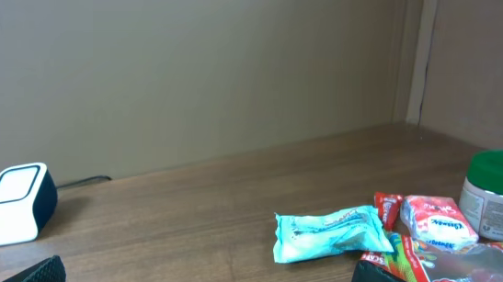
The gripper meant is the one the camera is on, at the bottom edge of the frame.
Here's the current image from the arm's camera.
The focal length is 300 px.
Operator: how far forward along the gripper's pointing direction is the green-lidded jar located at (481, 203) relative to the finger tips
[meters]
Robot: 0.206
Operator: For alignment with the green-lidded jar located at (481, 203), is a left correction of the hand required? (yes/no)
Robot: no
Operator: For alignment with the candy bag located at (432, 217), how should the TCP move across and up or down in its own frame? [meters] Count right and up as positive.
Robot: (+0.251, -0.121)
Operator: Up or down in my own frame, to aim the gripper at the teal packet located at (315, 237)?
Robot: down
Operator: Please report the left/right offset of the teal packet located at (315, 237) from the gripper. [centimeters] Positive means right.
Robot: +11.9
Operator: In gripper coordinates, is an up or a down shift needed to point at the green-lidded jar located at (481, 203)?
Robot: down
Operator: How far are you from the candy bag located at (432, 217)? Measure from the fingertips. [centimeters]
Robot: 34.7
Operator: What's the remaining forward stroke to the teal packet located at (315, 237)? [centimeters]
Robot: 19.7
